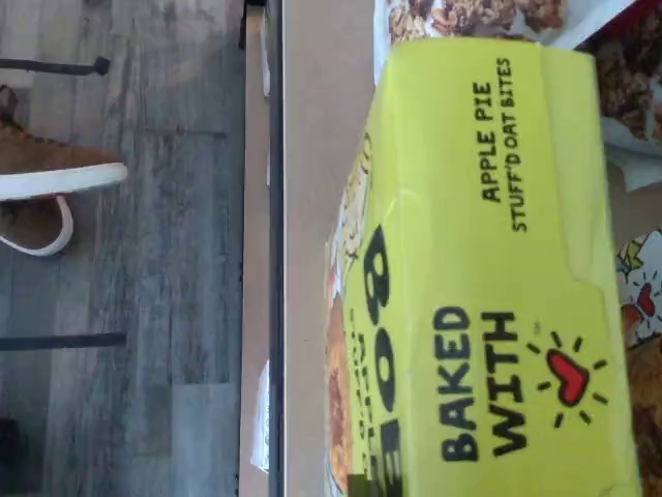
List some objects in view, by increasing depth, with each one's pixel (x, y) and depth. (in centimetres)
granola bag: [628, 55]; 28.1 cm
brown shoe: [30, 166]; 84.3 cm
brown shoe: [41, 227]; 92.9 cm

